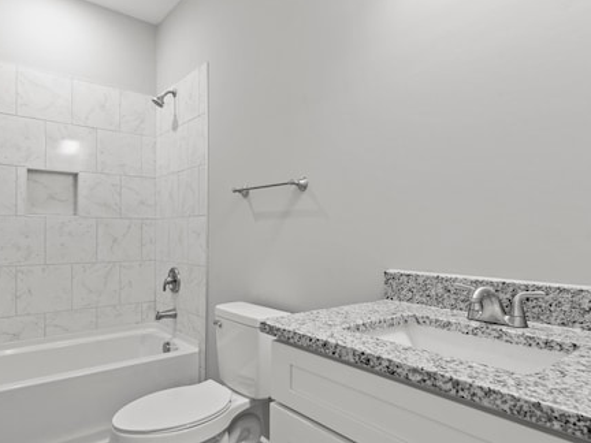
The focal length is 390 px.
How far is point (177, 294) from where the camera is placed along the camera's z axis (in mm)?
2674

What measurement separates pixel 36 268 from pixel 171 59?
1692 millimetres

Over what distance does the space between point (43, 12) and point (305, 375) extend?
9.42 feet

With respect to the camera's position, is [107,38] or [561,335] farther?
[107,38]

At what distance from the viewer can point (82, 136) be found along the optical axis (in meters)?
2.65

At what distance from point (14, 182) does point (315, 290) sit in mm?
2041

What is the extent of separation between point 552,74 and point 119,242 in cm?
268

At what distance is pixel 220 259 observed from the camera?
87.9 inches

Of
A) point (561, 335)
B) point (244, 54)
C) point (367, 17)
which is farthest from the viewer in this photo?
point (244, 54)

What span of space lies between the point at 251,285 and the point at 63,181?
1592 mm

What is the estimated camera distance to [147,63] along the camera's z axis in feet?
9.80

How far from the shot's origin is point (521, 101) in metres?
1.09

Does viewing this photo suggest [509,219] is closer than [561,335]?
No

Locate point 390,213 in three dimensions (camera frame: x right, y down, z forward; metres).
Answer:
(0.34, -0.03, 1.39)

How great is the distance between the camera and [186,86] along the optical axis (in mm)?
2588

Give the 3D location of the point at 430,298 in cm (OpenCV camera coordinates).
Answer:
(43, 25, 125)

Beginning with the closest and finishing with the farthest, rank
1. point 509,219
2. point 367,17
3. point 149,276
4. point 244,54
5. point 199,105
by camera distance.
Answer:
point 509,219 → point 367,17 → point 244,54 → point 199,105 → point 149,276

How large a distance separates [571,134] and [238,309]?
1.39 m

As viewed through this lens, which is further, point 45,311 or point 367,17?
point 45,311

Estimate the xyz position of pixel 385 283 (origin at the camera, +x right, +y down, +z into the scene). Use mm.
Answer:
(317, 222, 1380)

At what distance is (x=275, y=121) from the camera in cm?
187

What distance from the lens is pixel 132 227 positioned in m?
2.86

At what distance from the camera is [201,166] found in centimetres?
240
